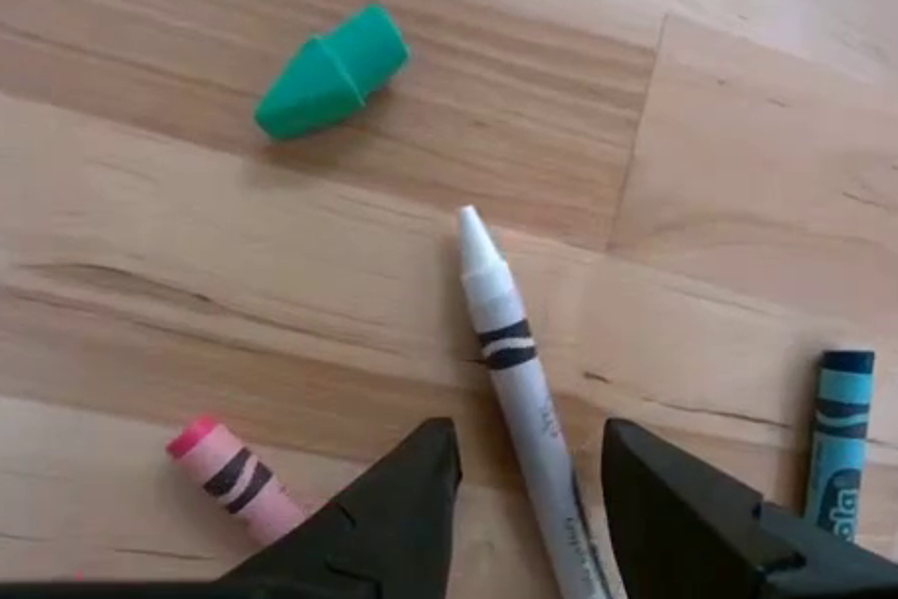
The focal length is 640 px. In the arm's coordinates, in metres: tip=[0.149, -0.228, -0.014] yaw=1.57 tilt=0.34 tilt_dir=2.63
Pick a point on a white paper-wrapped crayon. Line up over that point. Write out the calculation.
White paper-wrapped crayon: at (525, 439)
Where the gripper would land: (537, 443)
Offset right in the image ≈ -0.003 m
Offset up in the image ≈ 0.002 m
Image right, in the arm's axes = (cos(yaw), sin(yaw)) = (cos(1.57), sin(1.57)) = (0.001, 1.000)
Image up, in the arm's axes = (-sin(yaw), cos(yaw)) = (-1.000, 0.001)
Move = offset right × image right + offset up × image up = -0.003 × (0.001, 1.000) + 0.002 × (-1.000, 0.001) = (-0.002, -0.003) m
Goal = tip + move = (0.149, -0.228) + (-0.002, -0.003) = (0.147, -0.231) m
Distance to move = √((-0.002)² + (-0.003)²) = 0.004 m
Lined up already (within 0.02 m)? 0.004 < 0.02, so yes
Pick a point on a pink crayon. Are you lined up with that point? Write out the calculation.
Pink crayon: at (236, 481)
Where the gripper would land: (537, 443)
Offset right in the image ≈ -0.048 m
Offset up in the image ≈ -0.002 m
Image right, in the arm's axes = (cos(yaw), sin(yaw)) = (cos(1.57), sin(1.57)) = (0.001, 1.000)
Image up, in the arm's axes = (-sin(yaw), cos(yaw)) = (-1.000, 0.001)
Move = offset right × image right + offset up × image up = -0.048 × (0.001, 1.000) + (-0.002) × (-1.000, 0.001) = (0.002, -0.048) m
Goal = tip + move = (0.149, -0.228) + (0.002, -0.048) = (0.151, -0.276) m
Distance to move = √(0.002² + (-0.048)²) = 0.048 m
Lined up (within 0.02 m)? 0.048 ≥ 0.02, so no
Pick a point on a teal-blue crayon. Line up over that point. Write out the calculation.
Teal-blue crayon: at (839, 445)
Where the gripper would land: (537, 443)
Offset right in the image ≈ 0.056 m
Offset up in the image ≈ -0.002 m
Image right, in the arm's axes = (cos(yaw), sin(yaw)) = (cos(1.57), sin(1.57)) = (0.001, 1.000)
Image up, in the arm's axes = (-sin(yaw), cos(yaw)) = (-1.000, 0.001)
Move = offset right × image right + offset up × image up = 0.056 × (0.001, 1.000) + (-0.002) × (-1.000, 0.001) = (0.002, 0.056) m
Goal = tip + move = (0.149, -0.228) + (0.002, 0.056) = (0.151, -0.172) m
Distance to move = √(0.002² + 0.056²) = 0.056 m
Lined up already (within 0.02 m)? 0.056 ≥ 0.02, so no
